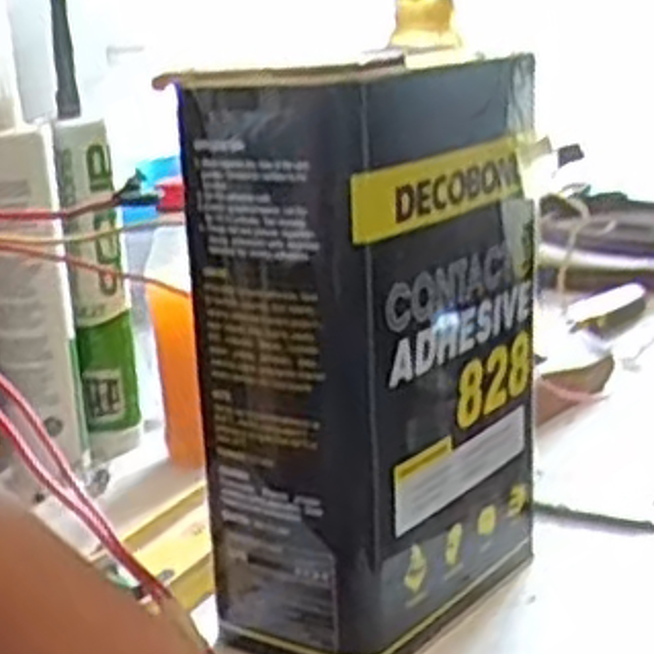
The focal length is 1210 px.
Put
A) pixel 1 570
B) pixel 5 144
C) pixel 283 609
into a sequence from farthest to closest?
pixel 5 144
pixel 283 609
pixel 1 570

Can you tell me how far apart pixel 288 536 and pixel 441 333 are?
0.10 metres

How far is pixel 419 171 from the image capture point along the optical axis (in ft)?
1.55

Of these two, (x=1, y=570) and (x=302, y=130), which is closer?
(x=1, y=570)

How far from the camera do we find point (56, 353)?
71.8cm

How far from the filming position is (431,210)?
0.48m

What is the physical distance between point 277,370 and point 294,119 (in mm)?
94

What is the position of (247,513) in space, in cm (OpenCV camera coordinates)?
(-3.3, 7.8, 49.8)

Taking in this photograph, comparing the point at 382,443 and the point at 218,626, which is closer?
the point at 382,443

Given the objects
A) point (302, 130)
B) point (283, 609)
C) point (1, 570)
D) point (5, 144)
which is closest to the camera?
point (1, 570)

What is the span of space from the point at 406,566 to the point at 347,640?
0.04m

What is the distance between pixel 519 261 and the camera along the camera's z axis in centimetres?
55.4

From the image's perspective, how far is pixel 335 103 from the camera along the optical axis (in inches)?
17.35

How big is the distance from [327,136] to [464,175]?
79mm

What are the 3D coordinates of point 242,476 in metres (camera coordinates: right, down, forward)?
(-0.035, 0.062, 0.494)

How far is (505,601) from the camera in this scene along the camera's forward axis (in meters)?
0.56

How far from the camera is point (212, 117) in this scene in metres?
0.46

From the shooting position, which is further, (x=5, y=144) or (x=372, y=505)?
(x=5, y=144)

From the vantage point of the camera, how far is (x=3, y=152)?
2.282ft

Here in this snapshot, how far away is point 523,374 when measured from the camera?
570mm

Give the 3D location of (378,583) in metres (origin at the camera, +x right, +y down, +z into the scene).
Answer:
(0.021, 0.104, 0.486)

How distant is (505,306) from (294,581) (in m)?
0.16

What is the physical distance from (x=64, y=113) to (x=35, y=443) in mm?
339
